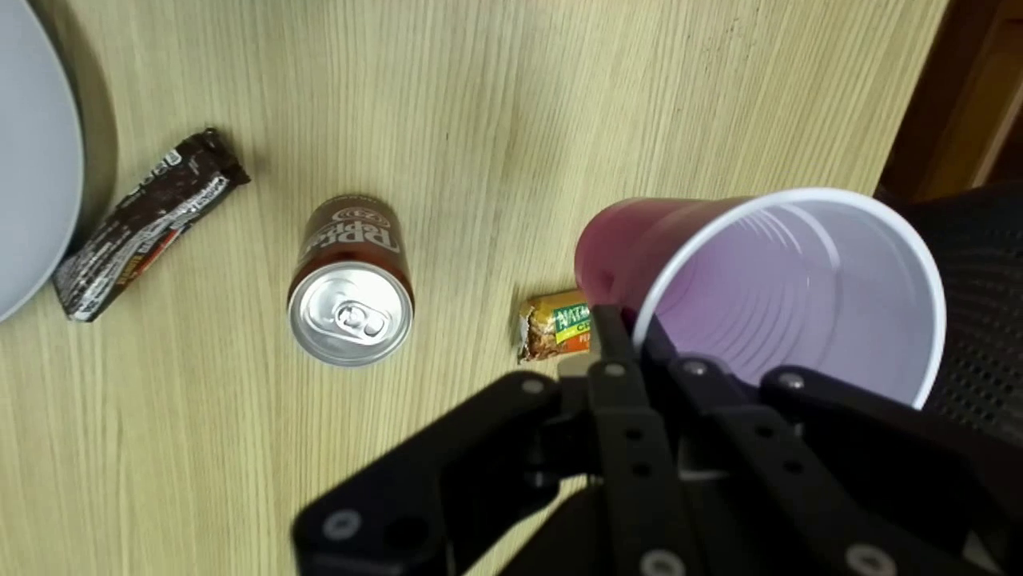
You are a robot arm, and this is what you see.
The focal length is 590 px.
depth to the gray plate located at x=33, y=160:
30.1 centimetres
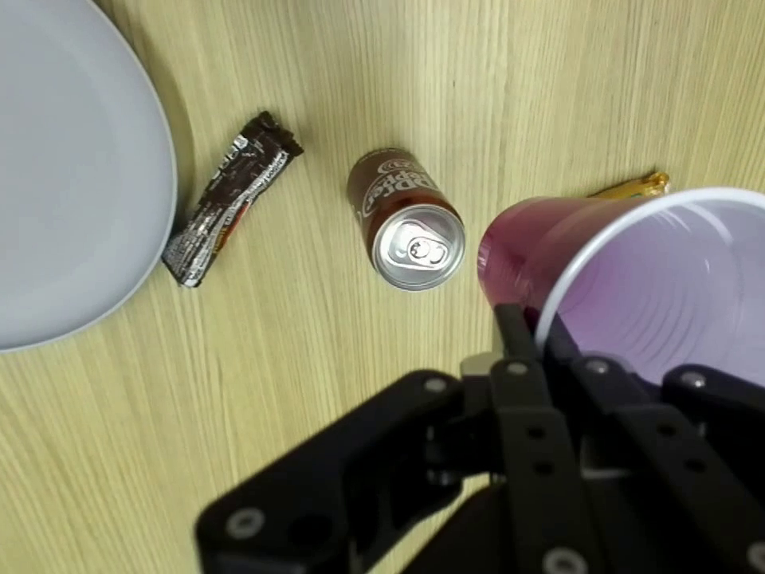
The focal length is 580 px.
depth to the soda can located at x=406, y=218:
31.5 centimetres
